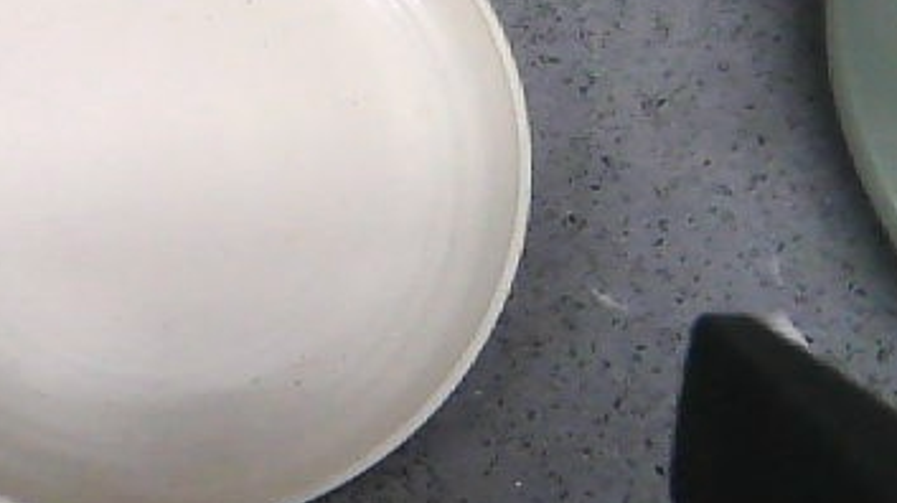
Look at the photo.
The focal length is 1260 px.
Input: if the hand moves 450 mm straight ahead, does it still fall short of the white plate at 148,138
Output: no
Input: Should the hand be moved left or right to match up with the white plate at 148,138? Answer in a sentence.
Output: In the photo, the white plate at 148,138 is found to the left of the gripper.
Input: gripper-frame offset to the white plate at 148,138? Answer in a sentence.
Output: The TCP reaches the white plate at 148,138 after a tool-frame translation of 33 mm to the left, 68 mm down and 223 mm forward.
